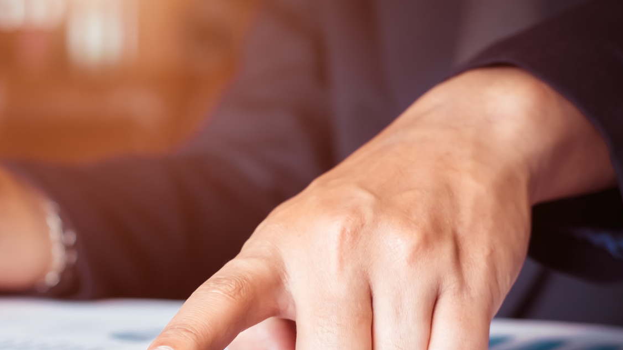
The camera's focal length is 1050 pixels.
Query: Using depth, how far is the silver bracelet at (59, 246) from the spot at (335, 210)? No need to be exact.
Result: Roughly 0.27m.
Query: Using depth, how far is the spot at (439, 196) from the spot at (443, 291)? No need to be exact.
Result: Roughly 0.03m.
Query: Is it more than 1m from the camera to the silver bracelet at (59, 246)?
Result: no
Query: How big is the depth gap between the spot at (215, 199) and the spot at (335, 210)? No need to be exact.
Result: About 0.31m further away.
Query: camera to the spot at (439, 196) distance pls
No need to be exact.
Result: The camera is 0.31m from the spot at (439, 196).
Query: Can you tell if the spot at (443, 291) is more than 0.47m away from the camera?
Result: no
